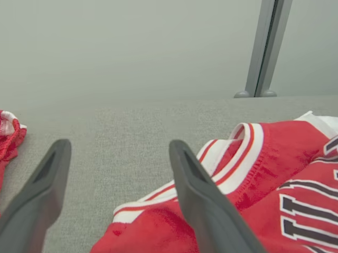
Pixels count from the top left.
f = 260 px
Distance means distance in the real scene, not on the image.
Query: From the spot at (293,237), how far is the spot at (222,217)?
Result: About 14.3 centimetres.
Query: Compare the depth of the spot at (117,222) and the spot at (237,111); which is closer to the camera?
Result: The spot at (117,222).
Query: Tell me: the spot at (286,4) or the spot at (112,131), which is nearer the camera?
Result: The spot at (112,131).
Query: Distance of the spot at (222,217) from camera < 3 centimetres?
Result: No.
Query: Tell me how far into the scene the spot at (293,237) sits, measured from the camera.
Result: About 18.6 centimetres.
